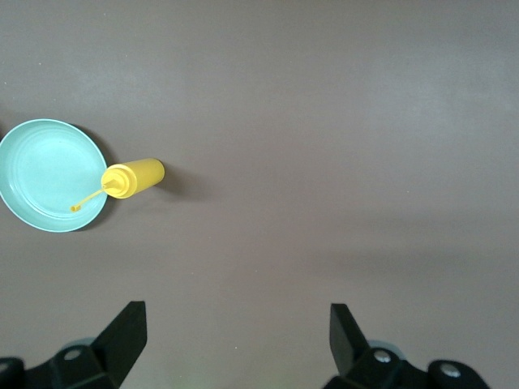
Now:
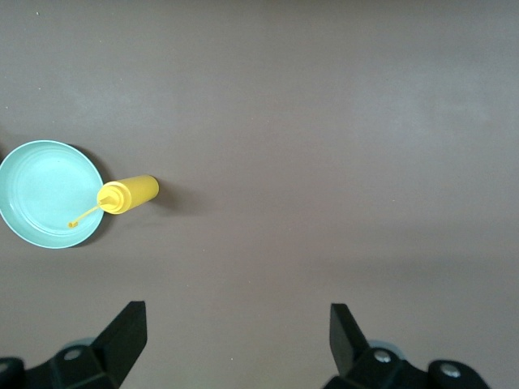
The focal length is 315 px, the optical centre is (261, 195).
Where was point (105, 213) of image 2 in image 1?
[108, 197]
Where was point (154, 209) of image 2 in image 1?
[159, 194]
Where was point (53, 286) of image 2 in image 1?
[55, 270]
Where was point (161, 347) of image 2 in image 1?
[164, 334]
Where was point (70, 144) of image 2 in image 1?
[72, 124]
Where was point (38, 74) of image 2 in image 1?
[38, 48]
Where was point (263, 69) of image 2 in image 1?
[276, 49]
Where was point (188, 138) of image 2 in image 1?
[196, 121]
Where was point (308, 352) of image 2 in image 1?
[313, 343]
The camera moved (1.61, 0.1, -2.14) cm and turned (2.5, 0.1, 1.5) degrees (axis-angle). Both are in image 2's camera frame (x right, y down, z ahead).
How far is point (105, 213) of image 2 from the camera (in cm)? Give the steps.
In image 1: (108, 197)
Lens distortion: small
Without the rotation = (108, 197) rotated by (-2.5, -0.1, -1.5) degrees = (107, 215)
Parallax in x = 107 − 105 = 2 px, too small to triangulate
Depth ≈ 59.0 cm
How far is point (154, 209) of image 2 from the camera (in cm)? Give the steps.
In image 1: (159, 194)
Lens distortion: small
Without the rotation = (159, 194) rotated by (-2.5, -0.1, -1.5) degrees = (158, 210)
Parallax in x = 158 − 154 = 4 px, too small to triangulate
Depth ≈ 58.8 cm
